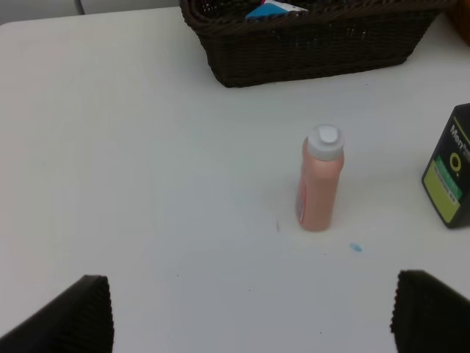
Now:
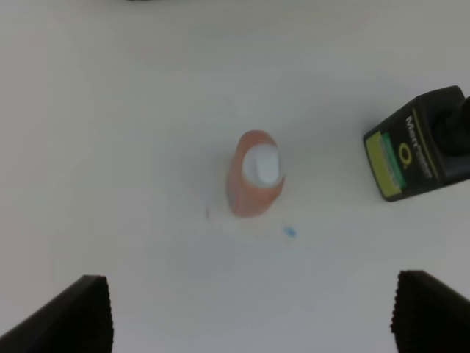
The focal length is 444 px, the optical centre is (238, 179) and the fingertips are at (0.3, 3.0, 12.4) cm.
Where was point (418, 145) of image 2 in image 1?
[463, 144]
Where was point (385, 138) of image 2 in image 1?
[438, 161]
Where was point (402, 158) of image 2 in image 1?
[453, 168]
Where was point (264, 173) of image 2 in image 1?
[325, 135]
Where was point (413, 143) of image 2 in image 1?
[459, 146]
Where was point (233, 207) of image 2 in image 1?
[301, 216]
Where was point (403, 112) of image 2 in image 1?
[447, 125]
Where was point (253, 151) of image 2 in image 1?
[317, 128]
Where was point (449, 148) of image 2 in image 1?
out of view
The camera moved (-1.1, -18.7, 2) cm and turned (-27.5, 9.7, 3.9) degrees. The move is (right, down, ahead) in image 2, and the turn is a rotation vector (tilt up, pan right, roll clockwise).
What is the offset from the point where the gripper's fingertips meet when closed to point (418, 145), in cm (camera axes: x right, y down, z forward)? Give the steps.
In image 1: (463, 144)
Lens distortion: small
Without the rotation = (463, 144) rotated by (27.5, -9.7, -3.9) degrees = (393, -102)
Disparity in y = -102 - 145 = -247 px
Pixels from centre = -102 - 179 = -281 px
Depth = (focal length * move down - pixels from centre * move ahead) / disparity = (444 * (-18.7) - (-281) * 2) / (-247) = (-8302.8 - (-562)) / (-247) = -7740.8 / (-247) = 31.3 cm
Right of the camera = (x - centre x) * depth / focal length = (418 - 238) * 31.3 / 444 = 12.7 cm
Down from the camera = (y - centre y) * depth / focal length = (145 - 179) * 31.3 / 444 = -2.4 cm
Offset = (right, down, depth) - fingertips = (12.7, -2.4, 31.3) - (0.3, 3.0, 12.4) = (12.4, -5.4, 18.9) cm
Would closing now pinch that exact spot? no
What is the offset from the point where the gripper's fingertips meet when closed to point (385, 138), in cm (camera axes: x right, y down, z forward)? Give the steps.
In image 1: (438, 161)
Lens distortion: small
Without the rotation = (438, 161) rotated by (27.5, -9.7, -3.9) degrees = (365, -80)
Disparity in y = -80 - 138 = -218 px
Pixels from centre = -80 - 179 = -259 px
Depth = (focal length * move down - pixels from centre * move ahead) / disparity = (444 * (-18.7) - (-259) * 2) / (-218) = (-8302.8 - (-518)) / (-218) = -7784.8 / (-218) = 35.7 cm
Right of the camera = (x - centre x) * depth / focal length = (385 - 238) * 35.7 / 444 = 11.8 cm
Down from the camera = (y - centre y) * depth / focal length = (138 - 179) * 35.7 / 444 = -3.3 cm
Offset = (right, down, depth) - fingertips = (11.8, -3.3, 35.7) - (0.3, 3.0, 12.4) = (11.5, -6.3, 23.3) cm
Would closing now pinch that exact spot? no
